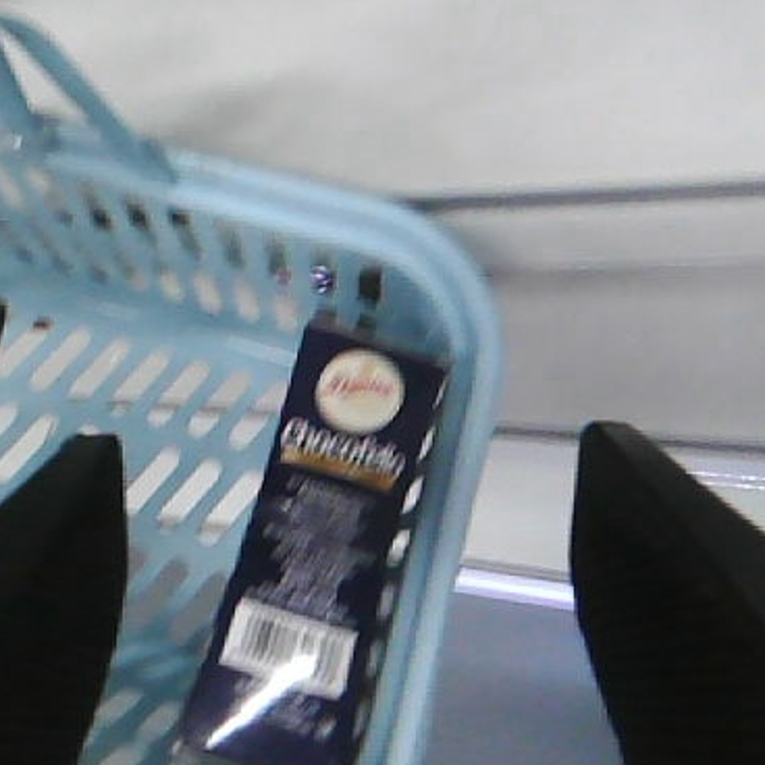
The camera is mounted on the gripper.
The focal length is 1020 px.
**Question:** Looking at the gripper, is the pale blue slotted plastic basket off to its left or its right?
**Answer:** Left.

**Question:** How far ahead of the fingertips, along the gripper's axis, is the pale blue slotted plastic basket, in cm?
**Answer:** 27.2 centimeters.

